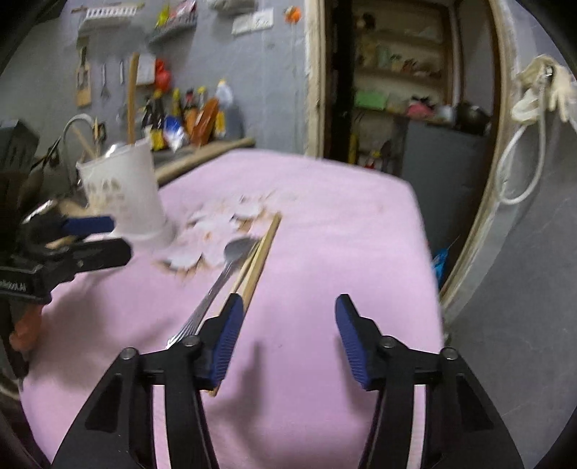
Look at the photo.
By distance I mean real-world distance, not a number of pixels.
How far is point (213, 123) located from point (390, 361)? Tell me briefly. I'd say 86.4 cm.
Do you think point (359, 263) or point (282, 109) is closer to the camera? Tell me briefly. Point (359, 263) is in front.
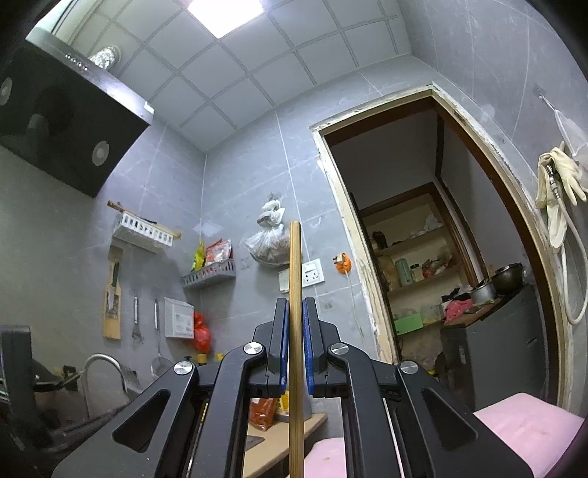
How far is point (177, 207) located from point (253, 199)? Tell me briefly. I'd say 42.0 cm.
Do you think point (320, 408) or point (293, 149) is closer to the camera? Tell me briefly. Point (320, 408) is in front.
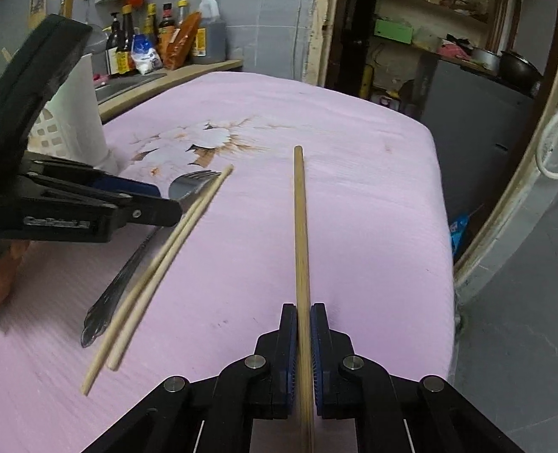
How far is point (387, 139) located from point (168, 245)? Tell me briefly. I'd say 27.5 cm.
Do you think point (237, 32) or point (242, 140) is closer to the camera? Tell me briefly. Point (242, 140) is in front.
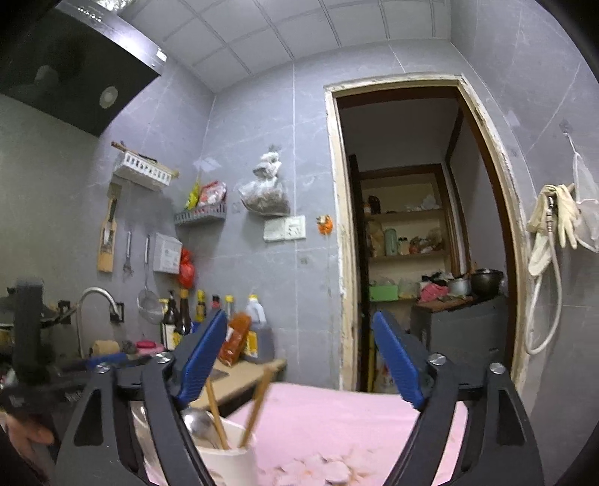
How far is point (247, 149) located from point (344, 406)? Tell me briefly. I'd say 110.0 cm.
